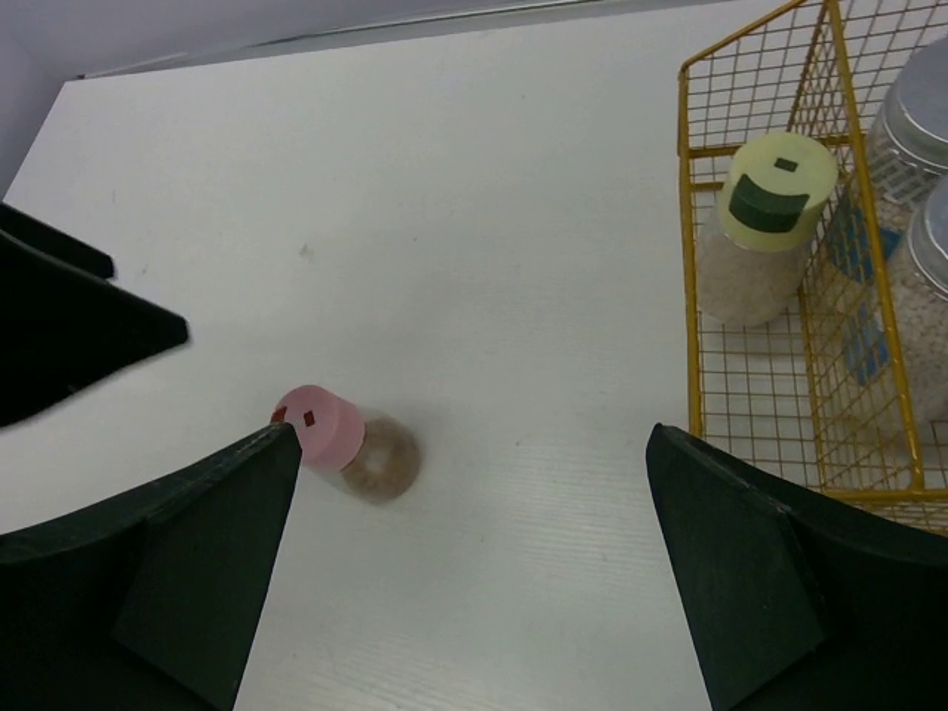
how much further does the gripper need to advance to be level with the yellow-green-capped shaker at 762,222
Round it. 14 centimeters in the pointing direction.
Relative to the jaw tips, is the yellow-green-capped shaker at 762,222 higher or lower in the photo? The yellow-green-capped shaker at 762,222 is higher in the photo.
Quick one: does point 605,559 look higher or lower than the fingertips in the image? Point 605,559 is lower in the image.
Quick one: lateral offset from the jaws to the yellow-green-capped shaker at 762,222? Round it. Probably 13 centimeters right.
